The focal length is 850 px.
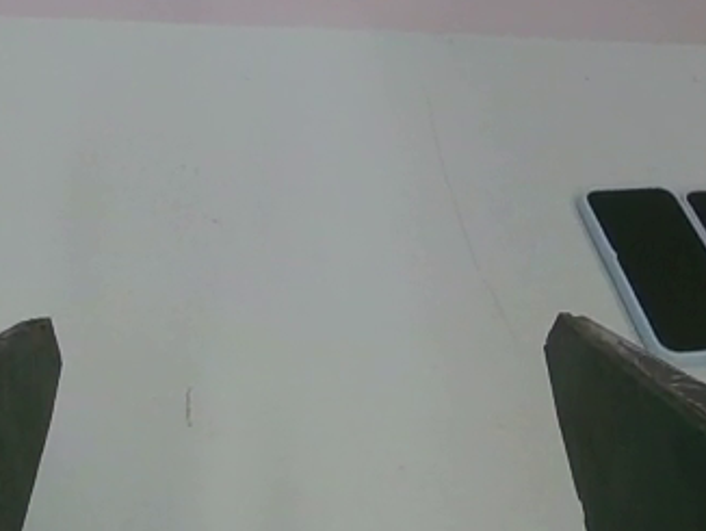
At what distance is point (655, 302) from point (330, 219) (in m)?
0.221

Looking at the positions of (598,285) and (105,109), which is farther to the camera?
(105,109)

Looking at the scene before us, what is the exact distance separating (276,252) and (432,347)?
4.76 inches

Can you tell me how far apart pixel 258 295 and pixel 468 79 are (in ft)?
0.976

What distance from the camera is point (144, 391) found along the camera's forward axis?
18.84 inches

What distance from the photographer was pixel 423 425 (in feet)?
1.593

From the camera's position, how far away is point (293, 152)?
2.057 feet

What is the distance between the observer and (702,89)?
0.742 metres

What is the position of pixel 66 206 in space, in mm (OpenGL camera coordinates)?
(-196, 40, -566)

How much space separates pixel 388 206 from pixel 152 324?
0.618 ft

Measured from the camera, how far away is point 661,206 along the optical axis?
2.041ft

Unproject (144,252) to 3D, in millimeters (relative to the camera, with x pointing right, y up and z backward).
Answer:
(-137, 9, -547)

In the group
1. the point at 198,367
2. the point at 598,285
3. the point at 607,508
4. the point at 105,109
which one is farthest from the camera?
the point at 105,109

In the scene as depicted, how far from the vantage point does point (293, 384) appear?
494 millimetres

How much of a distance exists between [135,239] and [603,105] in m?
0.402

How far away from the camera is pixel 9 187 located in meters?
0.572

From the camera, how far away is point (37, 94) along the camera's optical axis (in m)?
0.641

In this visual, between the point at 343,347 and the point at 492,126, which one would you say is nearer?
the point at 343,347

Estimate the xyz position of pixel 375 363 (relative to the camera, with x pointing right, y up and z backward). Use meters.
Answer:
(0.013, -0.058, -0.510)

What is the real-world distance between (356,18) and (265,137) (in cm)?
17.3

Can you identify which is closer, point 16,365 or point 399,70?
point 16,365

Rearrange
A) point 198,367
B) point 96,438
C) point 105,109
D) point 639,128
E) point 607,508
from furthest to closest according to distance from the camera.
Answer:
point 639,128
point 105,109
point 198,367
point 96,438
point 607,508

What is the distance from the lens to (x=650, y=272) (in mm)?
578
